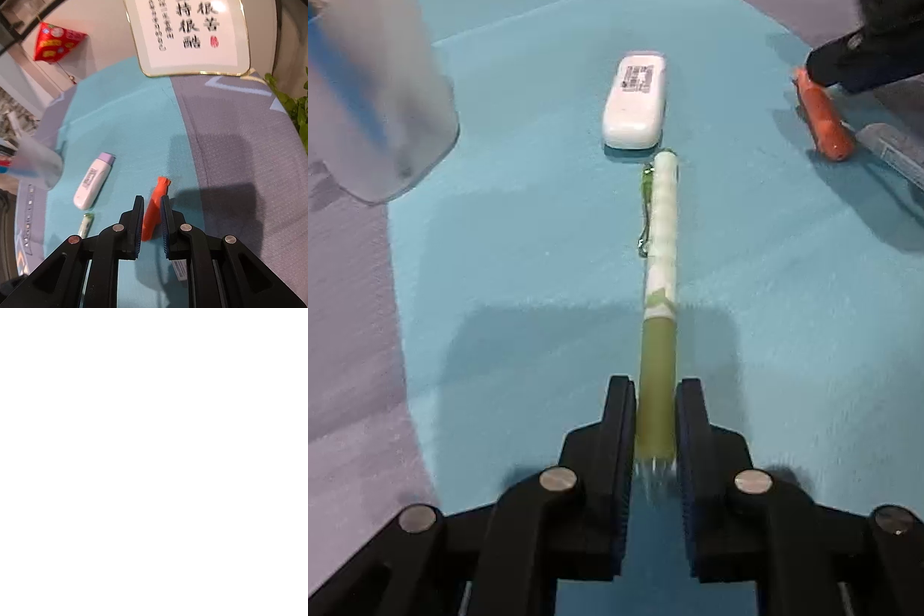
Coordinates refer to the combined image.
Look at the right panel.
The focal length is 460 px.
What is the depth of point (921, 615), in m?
0.043
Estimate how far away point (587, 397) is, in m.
0.133
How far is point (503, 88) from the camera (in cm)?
22.3
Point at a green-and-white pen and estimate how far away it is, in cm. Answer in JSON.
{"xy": [662, 268], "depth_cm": 14.6}
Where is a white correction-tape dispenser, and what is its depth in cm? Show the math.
Position in the image: (634, 101)
Endpoints: (605, 102), (665, 104)
Size in pixels = √((665 - 605)² + (104 - 102)²) = 60 px
Physical size ≈ 2.5 cm
Distance = focal length · physical size / size in pixels = 460 · 2.5 / 60 = 19.2 cm
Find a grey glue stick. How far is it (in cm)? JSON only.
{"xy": [913, 163], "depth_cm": 17.6}
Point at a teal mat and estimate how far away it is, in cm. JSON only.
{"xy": [524, 252], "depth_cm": 16.3}
